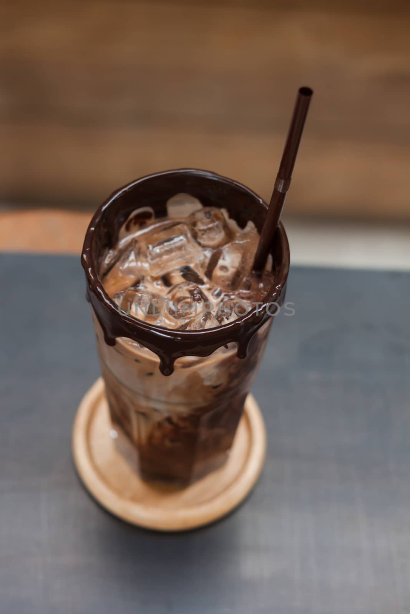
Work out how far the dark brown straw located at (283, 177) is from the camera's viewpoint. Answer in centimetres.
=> About 38.0 centimetres.
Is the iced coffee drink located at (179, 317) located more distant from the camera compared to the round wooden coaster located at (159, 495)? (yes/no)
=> no
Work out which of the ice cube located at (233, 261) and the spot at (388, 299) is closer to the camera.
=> The nearer one is the ice cube located at (233, 261).
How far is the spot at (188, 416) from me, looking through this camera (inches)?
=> It's 17.1 inches away.
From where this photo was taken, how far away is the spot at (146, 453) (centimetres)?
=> 46.8 centimetres.
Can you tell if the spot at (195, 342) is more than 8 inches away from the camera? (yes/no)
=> yes
